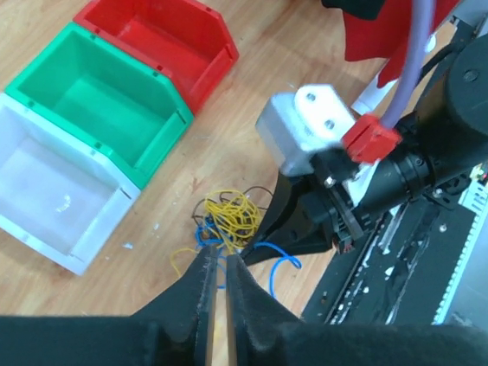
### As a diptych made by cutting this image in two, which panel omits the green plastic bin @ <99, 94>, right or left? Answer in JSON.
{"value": "right"}

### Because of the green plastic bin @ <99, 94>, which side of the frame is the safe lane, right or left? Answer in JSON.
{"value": "right"}

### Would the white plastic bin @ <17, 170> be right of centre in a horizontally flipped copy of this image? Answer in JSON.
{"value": "yes"}

